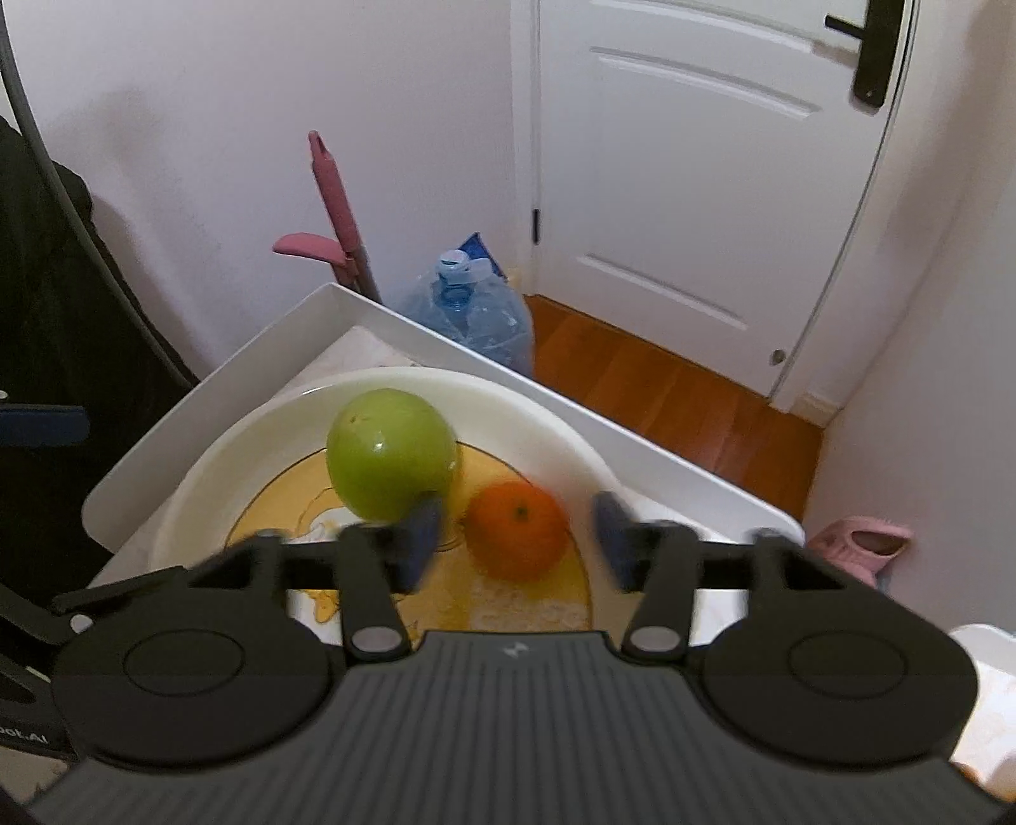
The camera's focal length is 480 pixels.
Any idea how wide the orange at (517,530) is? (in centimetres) 4.0
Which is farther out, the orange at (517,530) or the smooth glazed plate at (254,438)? smooth glazed plate
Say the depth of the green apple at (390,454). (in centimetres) 16.4
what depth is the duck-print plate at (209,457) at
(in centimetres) 18.0
